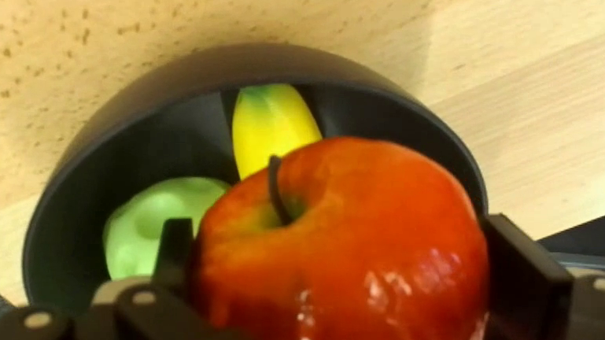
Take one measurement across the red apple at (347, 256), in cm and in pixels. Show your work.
Actual span ≈ 7.1 cm
Opposite edges: (195, 266), (487, 248)
Apparent span = sqrt((487 - 195)^2 + (266 - 248)^2) = 293 px
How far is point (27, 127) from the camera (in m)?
0.228
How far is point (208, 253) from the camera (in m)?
0.141
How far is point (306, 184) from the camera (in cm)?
14.6
